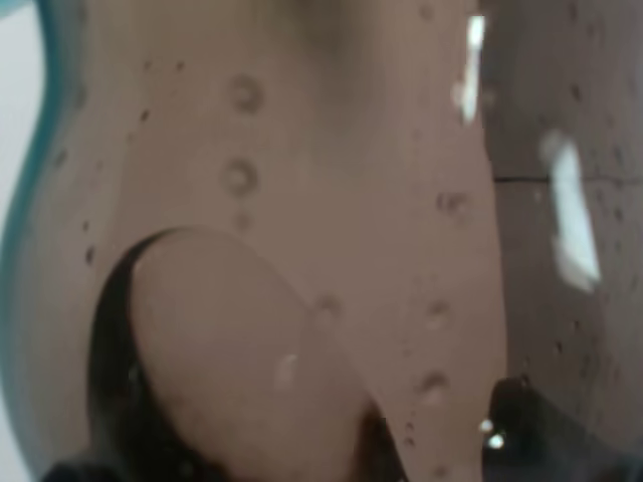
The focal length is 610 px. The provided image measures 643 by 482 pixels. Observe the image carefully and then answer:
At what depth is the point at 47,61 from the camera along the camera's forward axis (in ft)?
0.618

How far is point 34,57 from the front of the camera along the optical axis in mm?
185

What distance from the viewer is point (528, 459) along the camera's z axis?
0.096 m
